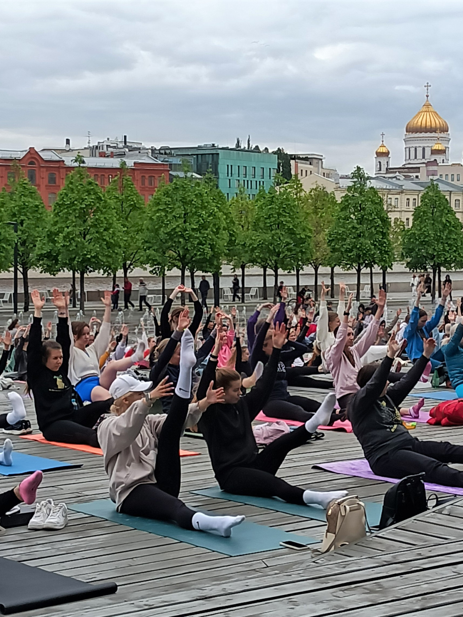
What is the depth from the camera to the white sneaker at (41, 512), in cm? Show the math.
Opposite edges: (48, 498), (33, 529)
True size parallel to the image plane ≈ 27.3 cm
Size in the image = √((48 − 33)² + (529 − 498)²) = 34 px
Focal length ≈ 1050 px
Distance = focal length × true size ÷ size in the image = 1050 × 27.3 ÷ 34 = 843.1 cm
